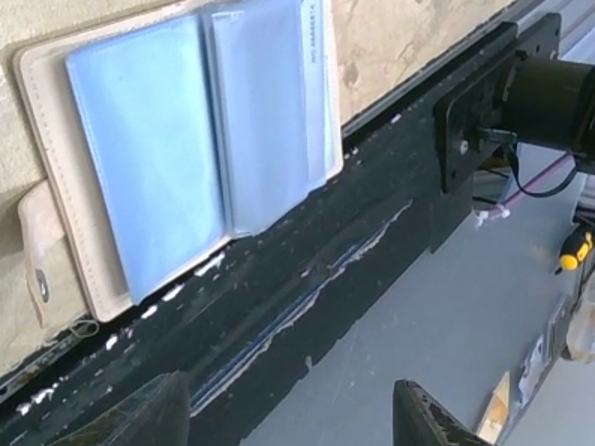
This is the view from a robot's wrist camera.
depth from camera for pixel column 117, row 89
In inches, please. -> 8.8
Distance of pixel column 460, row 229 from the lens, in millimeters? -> 504
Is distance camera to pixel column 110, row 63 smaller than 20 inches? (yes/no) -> Yes.
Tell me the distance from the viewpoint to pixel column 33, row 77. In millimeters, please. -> 202
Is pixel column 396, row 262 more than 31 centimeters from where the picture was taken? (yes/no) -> Yes.
